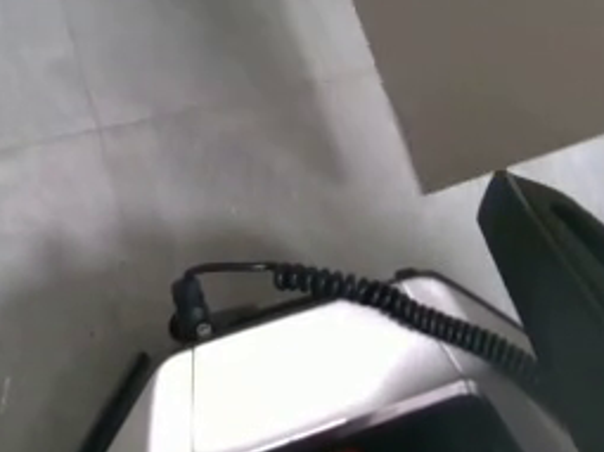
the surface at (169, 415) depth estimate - 20.4 in
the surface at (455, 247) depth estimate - 35.6 in
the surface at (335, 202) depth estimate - 33.7 in
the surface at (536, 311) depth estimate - 5.2 in
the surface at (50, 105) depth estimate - 29.3 in
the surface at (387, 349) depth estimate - 23.1 in
